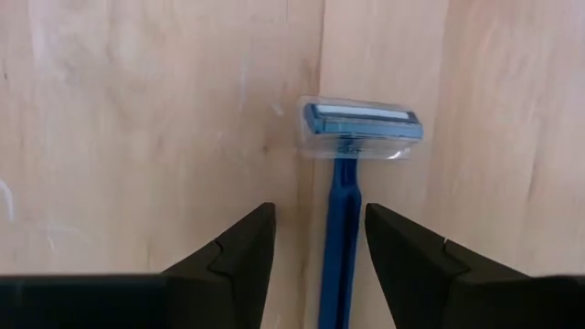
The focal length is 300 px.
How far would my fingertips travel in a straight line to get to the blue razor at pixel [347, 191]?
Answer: about 0.5 inches
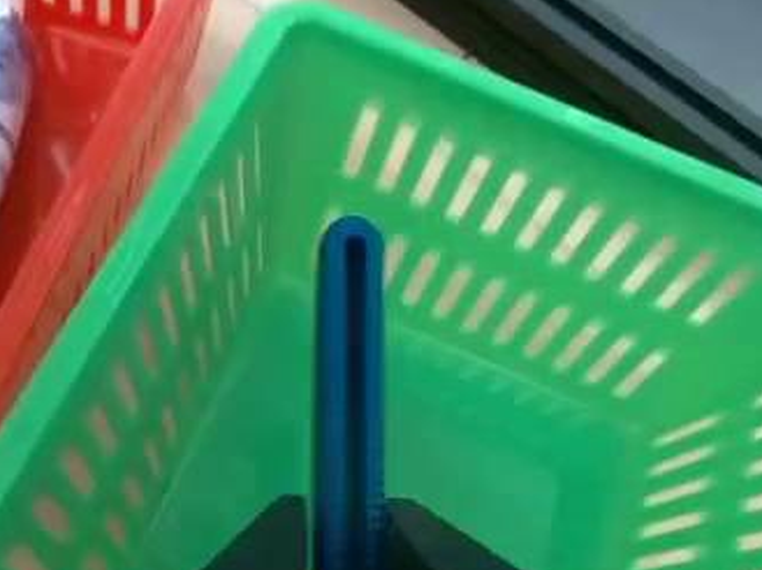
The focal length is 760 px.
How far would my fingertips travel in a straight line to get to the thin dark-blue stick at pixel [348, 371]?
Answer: about 0.9 inches
